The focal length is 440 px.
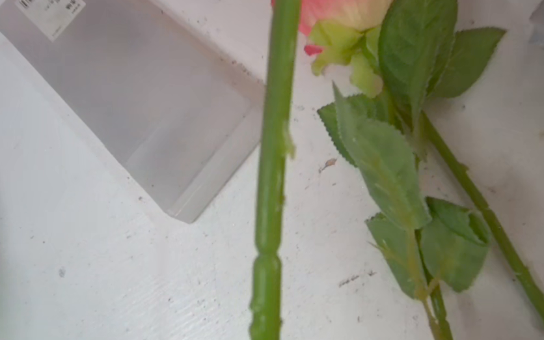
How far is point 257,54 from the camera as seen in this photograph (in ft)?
0.877

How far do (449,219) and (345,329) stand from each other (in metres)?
0.071

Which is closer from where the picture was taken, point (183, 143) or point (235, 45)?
point (183, 143)

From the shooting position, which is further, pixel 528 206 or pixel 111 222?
pixel 111 222

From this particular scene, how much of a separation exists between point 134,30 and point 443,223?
20.7cm

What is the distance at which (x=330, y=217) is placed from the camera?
0.732ft

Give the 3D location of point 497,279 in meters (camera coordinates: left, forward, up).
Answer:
(-0.100, 0.192, -0.046)

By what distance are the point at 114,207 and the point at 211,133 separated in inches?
3.20

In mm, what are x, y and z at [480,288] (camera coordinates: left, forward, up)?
(-93, 193, -50)

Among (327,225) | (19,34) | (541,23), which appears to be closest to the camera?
(541,23)

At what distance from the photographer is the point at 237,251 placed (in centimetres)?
23.2

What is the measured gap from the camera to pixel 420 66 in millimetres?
191

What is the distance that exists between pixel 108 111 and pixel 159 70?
0.037 metres

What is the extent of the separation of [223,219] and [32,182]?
0.141m

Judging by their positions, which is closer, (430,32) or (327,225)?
(430,32)

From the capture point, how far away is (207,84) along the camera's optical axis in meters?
0.244

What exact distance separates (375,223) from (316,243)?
0.034 m

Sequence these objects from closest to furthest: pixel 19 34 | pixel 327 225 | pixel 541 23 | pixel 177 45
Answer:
pixel 541 23 < pixel 327 225 < pixel 177 45 < pixel 19 34

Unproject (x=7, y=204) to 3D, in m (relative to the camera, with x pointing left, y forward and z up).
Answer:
(0.175, 0.289, -0.022)

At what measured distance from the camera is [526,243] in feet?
0.635

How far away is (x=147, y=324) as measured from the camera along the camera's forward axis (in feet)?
0.769

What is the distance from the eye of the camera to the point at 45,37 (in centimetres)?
28.9

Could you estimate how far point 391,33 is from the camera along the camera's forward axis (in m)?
0.197
